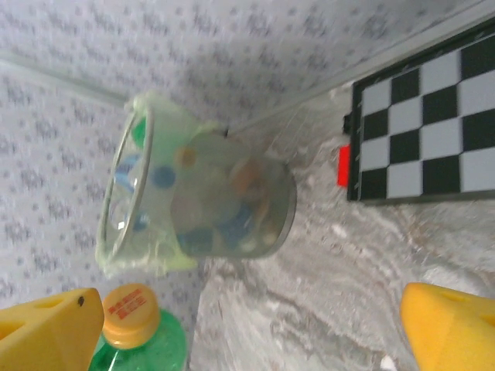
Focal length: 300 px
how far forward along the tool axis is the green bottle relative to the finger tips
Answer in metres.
0.04 m

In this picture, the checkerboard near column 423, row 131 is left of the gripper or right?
Right

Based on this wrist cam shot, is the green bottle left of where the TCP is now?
Yes

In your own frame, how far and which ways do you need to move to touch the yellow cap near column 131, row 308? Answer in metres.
Left: 0.06 m / down: 0.05 m / forward: 0.04 m

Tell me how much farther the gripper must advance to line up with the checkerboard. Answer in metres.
0.26 m

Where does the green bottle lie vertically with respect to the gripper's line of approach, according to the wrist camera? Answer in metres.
Down: 0.07 m

